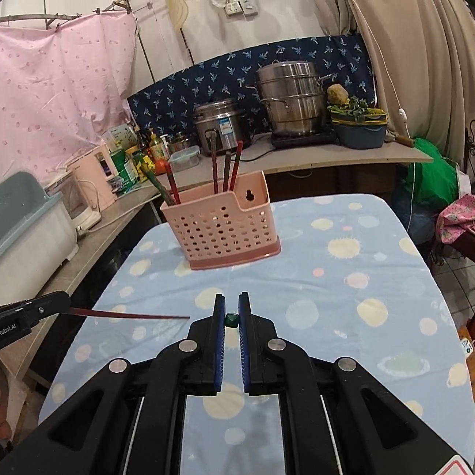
[request] The pink perforated utensil holder at (222,230) — how wide is it in reality?
[reply] The true width of the pink perforated utensil holder at (222,230) is 18.1 centimetres.
[request] If you measured straight from the cloth at (350,286) to the red chopstick at (240,144) with a ruler, what would you get?
[reply] The distance of the cloth at (350,286) from the red chopstick at (240,144) is about 27.1 centimetres.
